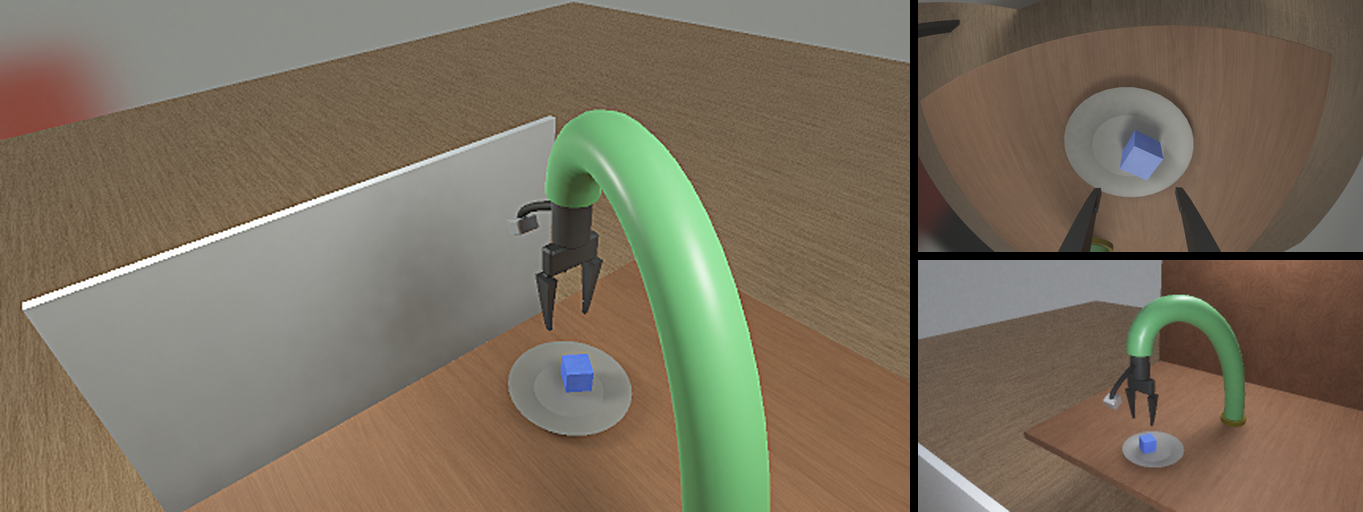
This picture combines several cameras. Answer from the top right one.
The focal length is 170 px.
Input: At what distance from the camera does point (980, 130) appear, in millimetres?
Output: 249 millimetres
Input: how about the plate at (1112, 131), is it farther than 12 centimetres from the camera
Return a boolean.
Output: True
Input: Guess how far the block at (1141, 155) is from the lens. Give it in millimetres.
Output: 213 millimetres
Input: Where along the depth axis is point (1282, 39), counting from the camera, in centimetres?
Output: 18.1 centimetres
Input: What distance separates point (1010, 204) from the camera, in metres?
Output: 0.350 metres
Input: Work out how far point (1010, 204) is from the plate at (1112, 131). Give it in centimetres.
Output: 39.4 centimetres
